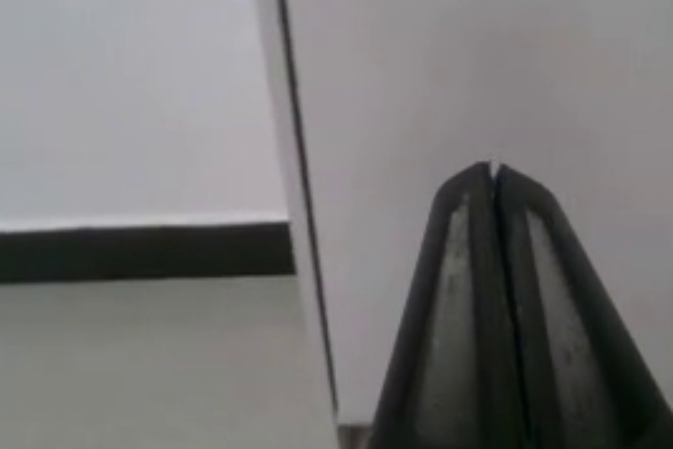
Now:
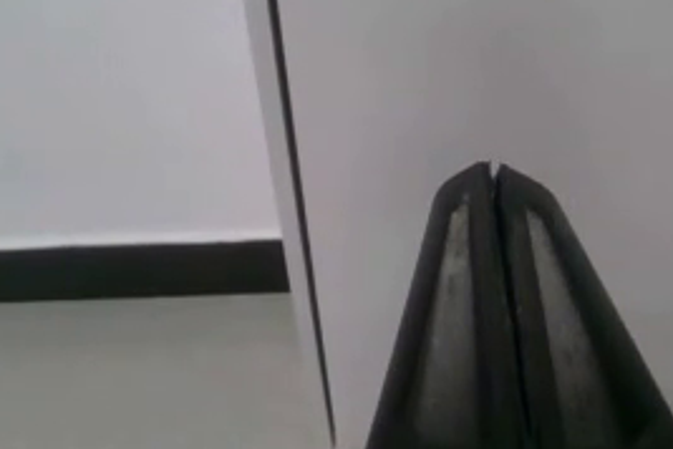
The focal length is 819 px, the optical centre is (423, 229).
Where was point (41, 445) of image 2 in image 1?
[52, 423]
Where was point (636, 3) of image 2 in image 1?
out of view
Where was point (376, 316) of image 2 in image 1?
[379, 292]
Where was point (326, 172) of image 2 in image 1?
[332, 153]
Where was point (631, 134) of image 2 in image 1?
[623, 117]
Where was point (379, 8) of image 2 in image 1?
out of view
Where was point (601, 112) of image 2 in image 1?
[594, 95]
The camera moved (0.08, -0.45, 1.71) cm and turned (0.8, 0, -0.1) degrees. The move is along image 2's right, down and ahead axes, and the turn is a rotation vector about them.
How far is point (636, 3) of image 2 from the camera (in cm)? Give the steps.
Match in image 1: out of view, so can't triangulate
Estimated depth ≈ 30.2 cm
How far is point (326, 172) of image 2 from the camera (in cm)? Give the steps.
Match in image 1: (332, 153)
Lens distortion: small
Corrected for the turn = (332, 153) rotated by (-0.8, 0, 0.1) degrees = (332, 164)
Disparity in y = 164 − 172 = -8 px, too small to triangulate
Estimated depth ≈ 34.7 cm
